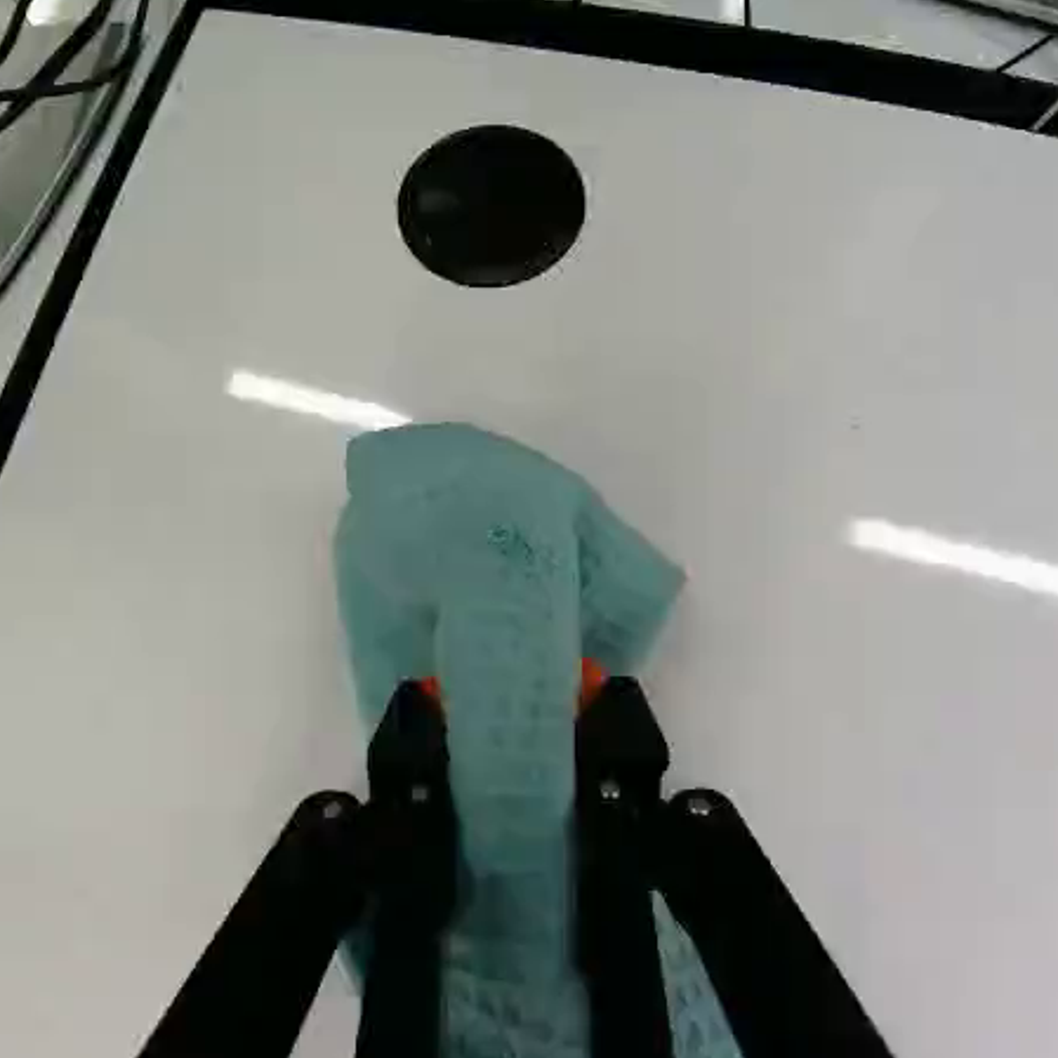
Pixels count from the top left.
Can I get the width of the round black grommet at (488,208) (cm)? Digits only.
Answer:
9.0
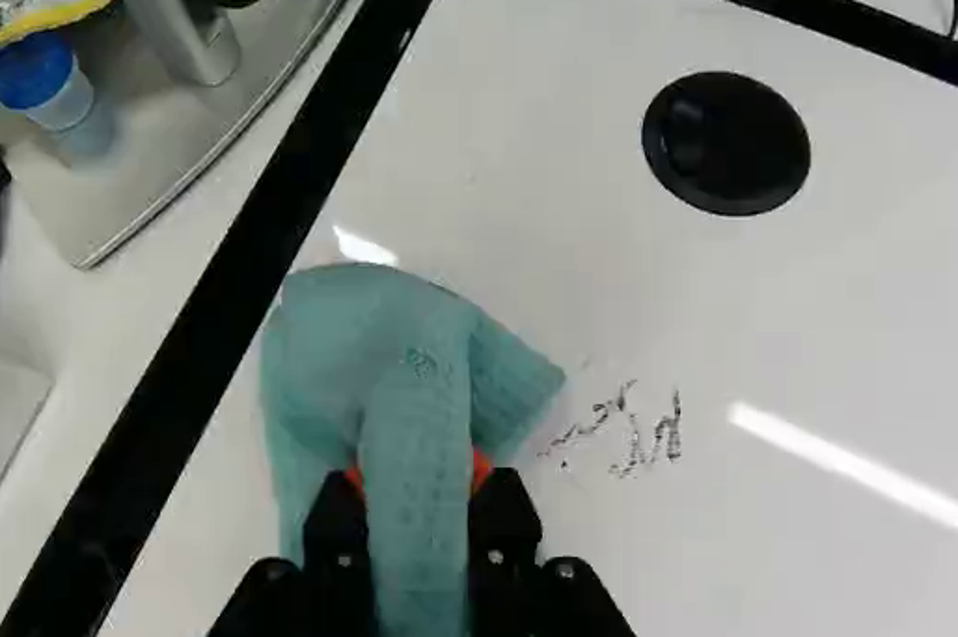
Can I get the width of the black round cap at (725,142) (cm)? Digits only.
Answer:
9.1
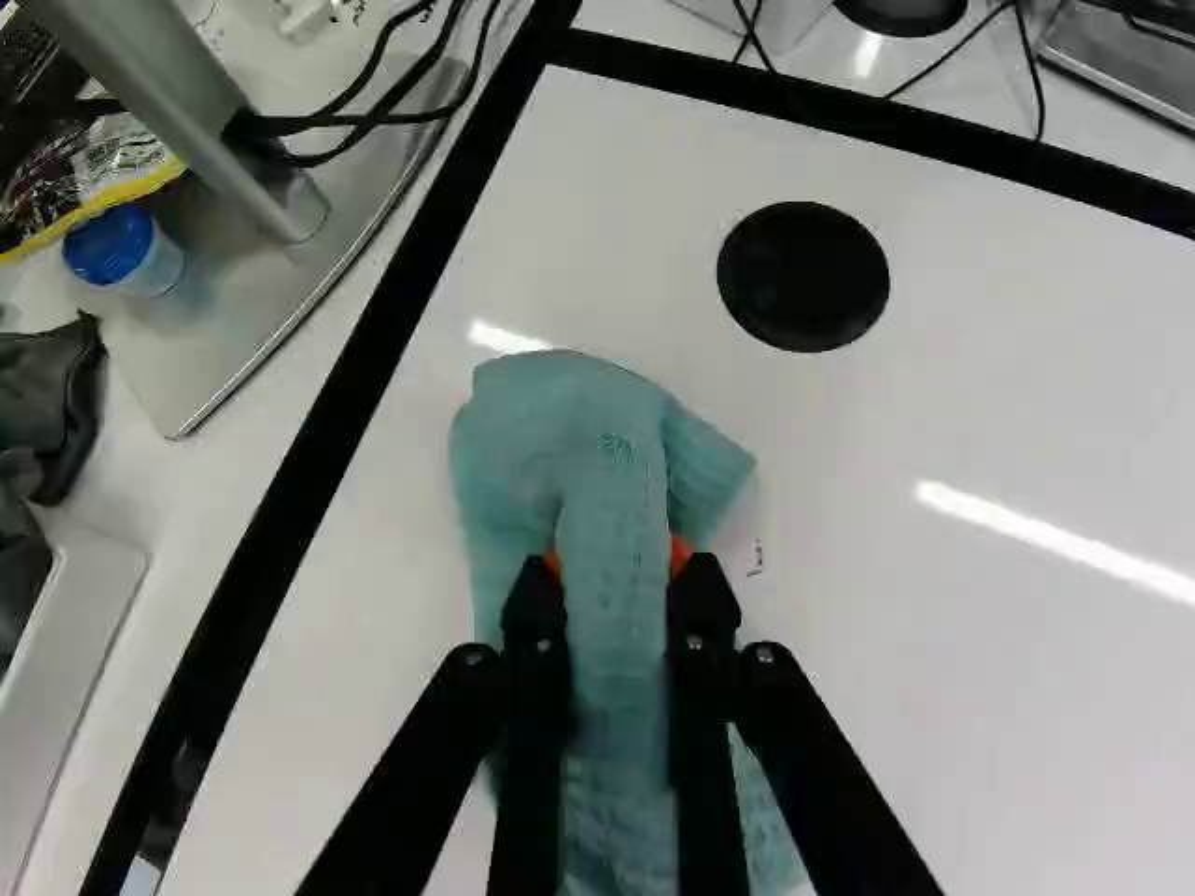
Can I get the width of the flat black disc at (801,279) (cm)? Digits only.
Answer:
9.0
